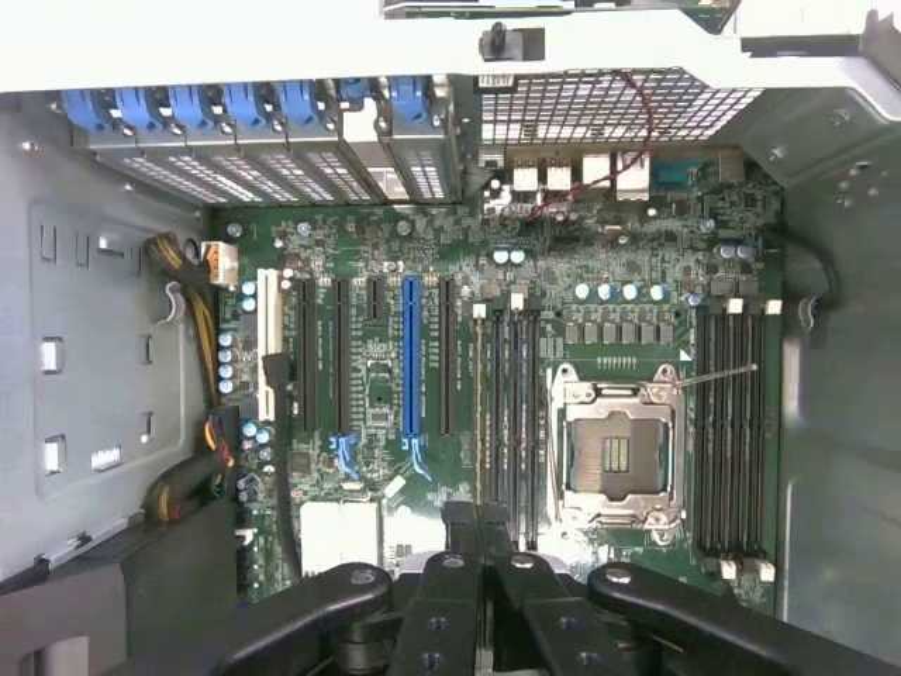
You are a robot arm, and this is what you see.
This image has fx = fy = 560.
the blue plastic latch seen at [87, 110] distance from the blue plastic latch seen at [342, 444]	19.3 cm.
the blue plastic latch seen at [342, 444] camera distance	31.0 cm.
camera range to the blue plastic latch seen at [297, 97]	19.8 cm.
